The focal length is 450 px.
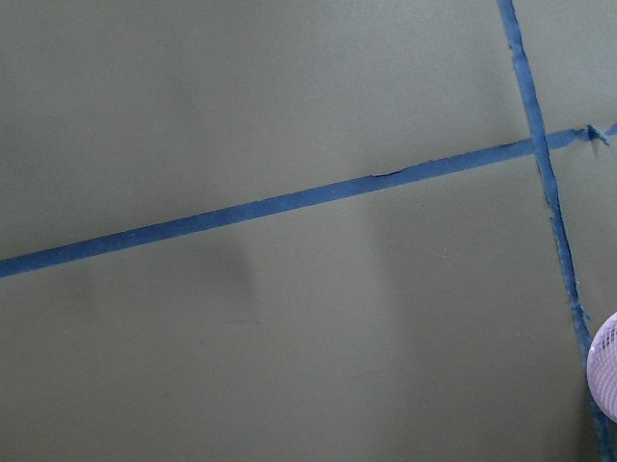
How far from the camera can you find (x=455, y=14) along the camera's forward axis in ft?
0.918

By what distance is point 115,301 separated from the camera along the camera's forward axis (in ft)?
0.871

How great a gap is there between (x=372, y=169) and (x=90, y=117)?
172 millimetres

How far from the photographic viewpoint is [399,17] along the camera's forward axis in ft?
0.910

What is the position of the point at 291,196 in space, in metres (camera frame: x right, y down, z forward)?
(-0.011, -0.022, 0.273)

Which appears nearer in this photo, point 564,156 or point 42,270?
point 42,270

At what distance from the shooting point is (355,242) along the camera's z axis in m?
0.275

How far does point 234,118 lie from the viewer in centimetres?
27.1

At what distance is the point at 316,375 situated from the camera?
0.896 ft

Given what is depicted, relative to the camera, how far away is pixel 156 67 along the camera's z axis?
268mm

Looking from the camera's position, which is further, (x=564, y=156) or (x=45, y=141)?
(x=564, y=156)

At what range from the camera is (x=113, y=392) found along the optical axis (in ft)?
0.870

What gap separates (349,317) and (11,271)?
0.202m

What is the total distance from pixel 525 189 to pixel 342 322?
0.468 ft

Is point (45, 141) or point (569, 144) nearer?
point (45, 141)

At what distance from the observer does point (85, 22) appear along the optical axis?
265 millimetres

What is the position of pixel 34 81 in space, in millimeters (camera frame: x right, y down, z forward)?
(-162, -90, 263)

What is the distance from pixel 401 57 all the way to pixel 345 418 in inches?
8.87

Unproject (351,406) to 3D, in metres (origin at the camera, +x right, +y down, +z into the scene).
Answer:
(0.026, 0.106, 0.274)

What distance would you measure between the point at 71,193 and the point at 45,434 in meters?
0.143

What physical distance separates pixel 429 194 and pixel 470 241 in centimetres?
3.9
